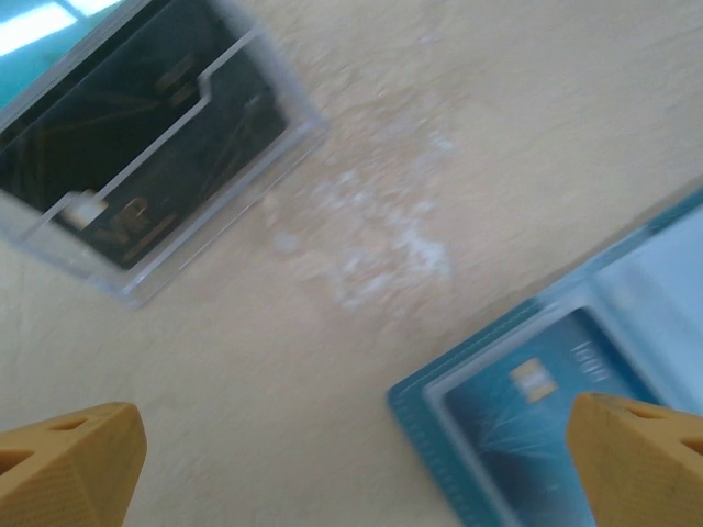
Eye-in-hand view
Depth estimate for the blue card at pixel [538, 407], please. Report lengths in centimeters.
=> About 12.7 cm
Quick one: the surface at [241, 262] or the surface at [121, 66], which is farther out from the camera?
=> The surface at [241, 262]
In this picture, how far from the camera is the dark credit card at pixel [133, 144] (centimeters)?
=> About 13.8 cm
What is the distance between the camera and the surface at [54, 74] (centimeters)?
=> About 12.7 cm
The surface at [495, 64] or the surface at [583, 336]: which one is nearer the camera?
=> The surface at [583, 336]
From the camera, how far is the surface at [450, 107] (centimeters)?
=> About 16.4 cm
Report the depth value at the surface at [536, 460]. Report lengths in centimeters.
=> About 12.4 cm
